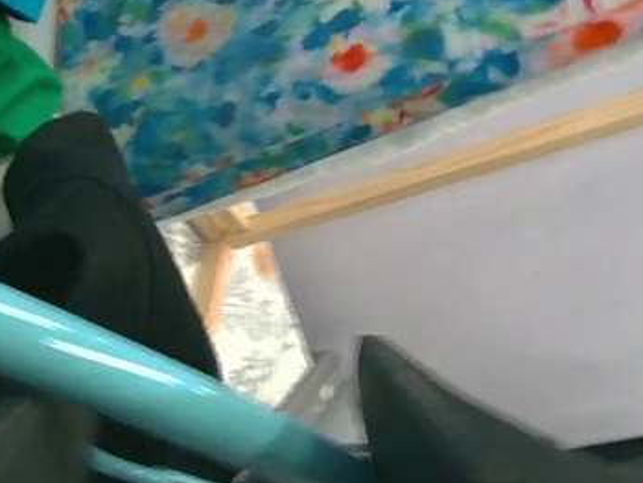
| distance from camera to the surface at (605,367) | 72.5 cm. |
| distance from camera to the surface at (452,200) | 71.8 cm. |
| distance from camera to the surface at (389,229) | 74.5 cm. |
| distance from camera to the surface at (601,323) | 71.3 cm. |
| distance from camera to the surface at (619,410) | 73.4 cm. |
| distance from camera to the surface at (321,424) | 73.0 cm. |
